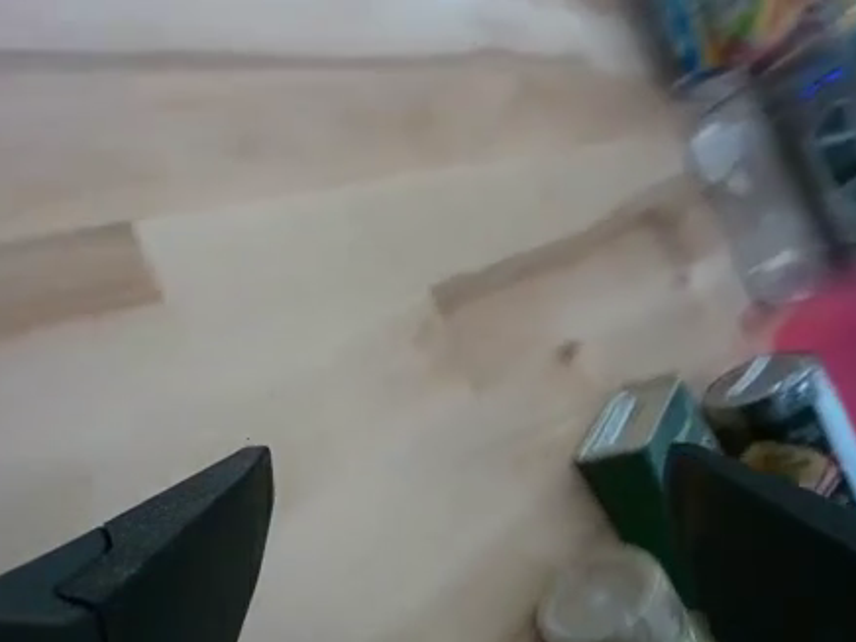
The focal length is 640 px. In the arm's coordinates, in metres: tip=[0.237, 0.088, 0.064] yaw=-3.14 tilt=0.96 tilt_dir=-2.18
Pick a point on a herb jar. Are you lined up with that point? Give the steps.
Herb jar: pixel (641, 629)
Where the gripper would land if lowered straight down: (262, 521)
Offset right in the picture: about 0.106 m
Offset up in the picture: about -0.026 m
Picture right, in the arm's axes = (cos(yaw), sin(yaw)) = (cos(-3.14), sin(-3.14)) = (-1.000, -0.002)
Picture up, in the arm's axes = (-sin(yaw), cos(yaw)) = (0.002, -1.000)
Move = offset right * picture right + offset up * picture up = 0.106 * (-1.000, -0.002) + (-0.026) * (0.002, -1.000) = (-0.106, 0.026) m
New position = tip + move = (0.237, 0.088) + (-0.106, 0.026) = (0.131, 0.114) m
Length of the move = sqrt((-0.106)^2 + 0.026^2) = 0.109 m
Lined up (within 0.02 m)? 0.109 >= 0.02, so no
